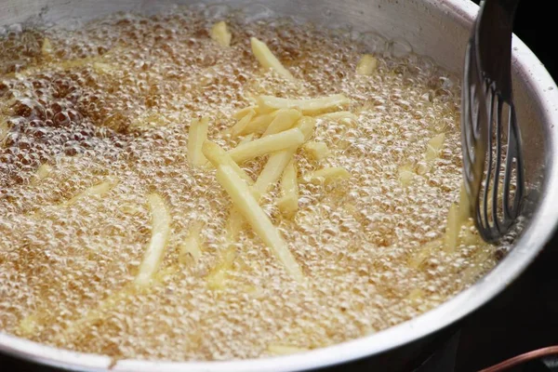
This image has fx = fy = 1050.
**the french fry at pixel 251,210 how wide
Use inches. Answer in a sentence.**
The physical width of the french fry at pixel 251,210 comes out to 0.4 inches.

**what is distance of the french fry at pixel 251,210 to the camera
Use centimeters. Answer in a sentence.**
From the viewpoint of this photo, the french fry at pixel 251,210 is 50.1 centimeters away.

